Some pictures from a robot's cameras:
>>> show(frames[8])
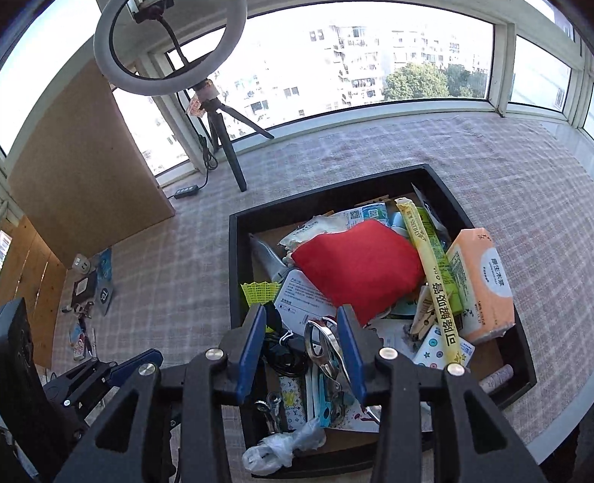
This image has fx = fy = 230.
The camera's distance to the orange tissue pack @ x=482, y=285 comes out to 16 cm.
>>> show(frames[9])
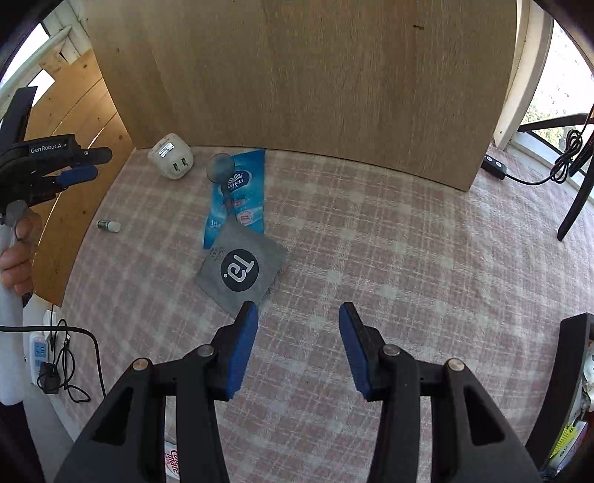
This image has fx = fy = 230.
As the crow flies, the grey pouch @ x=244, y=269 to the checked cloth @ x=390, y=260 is 12 cm.
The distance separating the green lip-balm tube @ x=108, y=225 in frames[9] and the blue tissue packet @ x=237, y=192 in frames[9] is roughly 22 cm.
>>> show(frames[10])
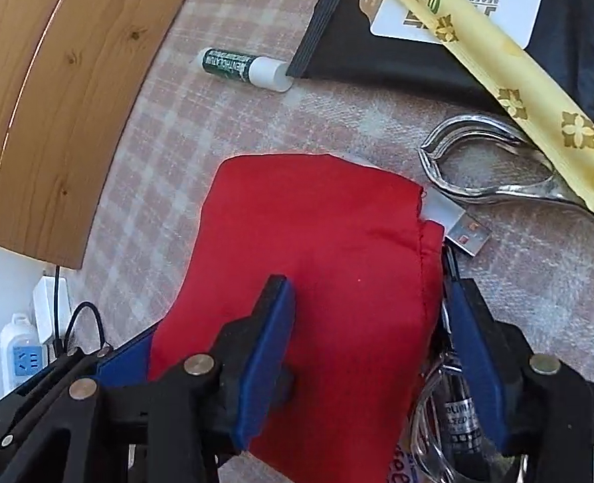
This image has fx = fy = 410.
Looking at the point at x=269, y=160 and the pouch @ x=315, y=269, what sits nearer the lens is the pouch @ x=315, y=269.
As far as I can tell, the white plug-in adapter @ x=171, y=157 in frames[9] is 24 cm from the camera.
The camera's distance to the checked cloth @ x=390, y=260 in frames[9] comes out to 18 cm.
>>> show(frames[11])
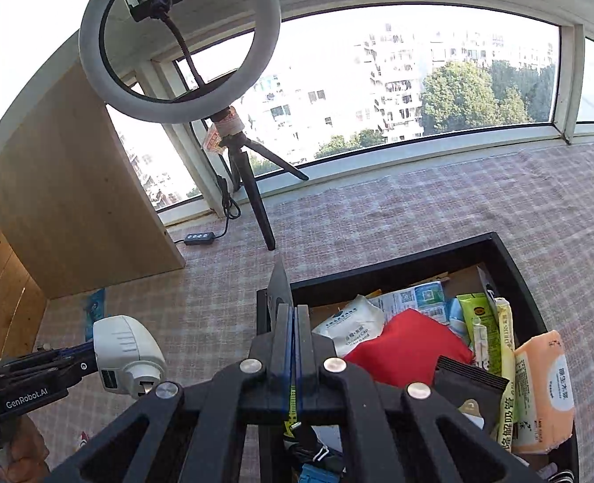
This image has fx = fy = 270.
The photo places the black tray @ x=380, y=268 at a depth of 30 cm.
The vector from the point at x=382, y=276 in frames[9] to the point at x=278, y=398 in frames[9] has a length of 13 cm.
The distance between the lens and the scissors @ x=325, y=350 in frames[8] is 19 cm.
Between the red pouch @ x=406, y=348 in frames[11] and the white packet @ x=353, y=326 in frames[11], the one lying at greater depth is the white packet.
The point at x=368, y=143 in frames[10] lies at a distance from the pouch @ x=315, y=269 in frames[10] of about 7 cm.
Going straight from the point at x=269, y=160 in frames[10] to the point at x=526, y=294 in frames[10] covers 10 cm.
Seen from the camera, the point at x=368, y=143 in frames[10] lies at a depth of 16 cm.
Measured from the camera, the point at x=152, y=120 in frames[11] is 29 cm away.
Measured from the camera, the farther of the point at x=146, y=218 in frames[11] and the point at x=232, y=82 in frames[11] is the point at x=146, y=218 in frames[11].
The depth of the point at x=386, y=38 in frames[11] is 34 cm.
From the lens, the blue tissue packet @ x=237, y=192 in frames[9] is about 23 cm away.
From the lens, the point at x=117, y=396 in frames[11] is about 31 cm away.
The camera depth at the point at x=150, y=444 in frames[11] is 4 cm.
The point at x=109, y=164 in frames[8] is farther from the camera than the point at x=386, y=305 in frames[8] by 16 cm.
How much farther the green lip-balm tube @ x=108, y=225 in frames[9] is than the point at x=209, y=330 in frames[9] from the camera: 7 cm.
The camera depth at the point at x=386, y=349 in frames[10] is 11 cm.
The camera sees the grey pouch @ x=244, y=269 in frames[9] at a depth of 19 cm.
